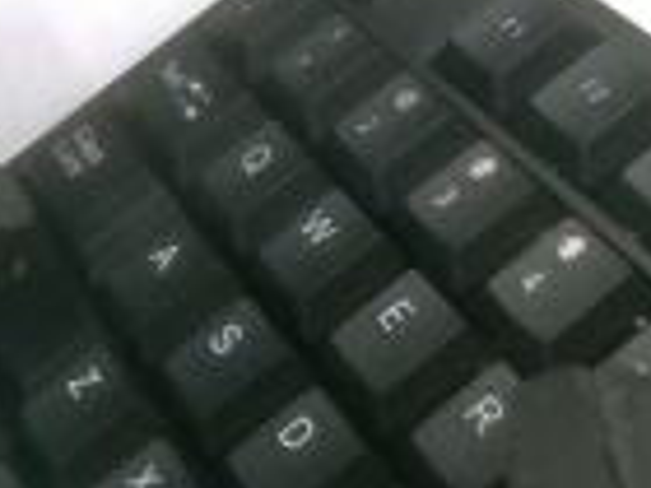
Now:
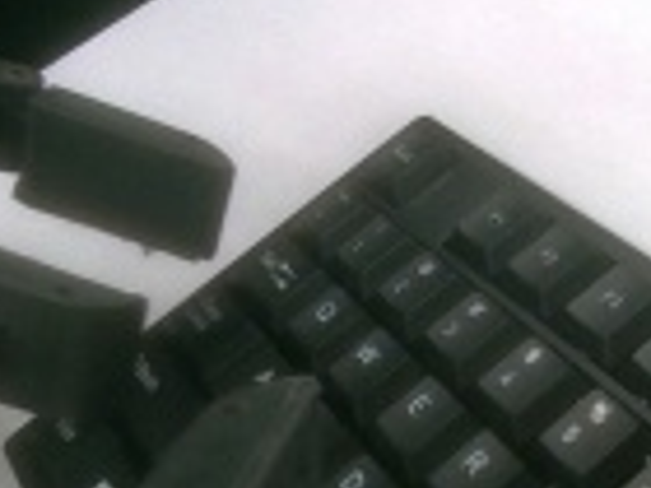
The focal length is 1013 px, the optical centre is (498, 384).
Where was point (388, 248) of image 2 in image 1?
[348, 65]
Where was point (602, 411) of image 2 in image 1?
out of view
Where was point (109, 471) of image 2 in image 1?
out of view
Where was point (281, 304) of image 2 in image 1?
[189, 143]
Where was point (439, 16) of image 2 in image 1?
out of view
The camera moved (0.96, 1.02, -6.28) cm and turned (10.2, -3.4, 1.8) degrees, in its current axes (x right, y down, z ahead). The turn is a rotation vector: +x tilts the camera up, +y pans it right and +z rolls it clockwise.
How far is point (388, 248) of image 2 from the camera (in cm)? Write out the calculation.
In image 1: (348, 65)
Lens distortion: small
With the camera's turn undone = (348, 65) rotated by (-10.2, 3.4, -1.8) degrees = (407, 260)
Parallax in x = 407 − 388 = 19 px
Pixels from centre = 407 − 498 = -91 px
Depth = (focal length × move right − pixels from centre × move ahead) ÷ parallax = (1013 × 0.96 − (-91) × (-6.28)) ÷ 19 = (972.48 − 571.48) ÷ 19 = 401 ÷ 19 = 21.1 cm
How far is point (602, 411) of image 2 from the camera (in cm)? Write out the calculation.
In image 1: out of view, so can't triangulate
Estimated depth ≈ 17.2 cm
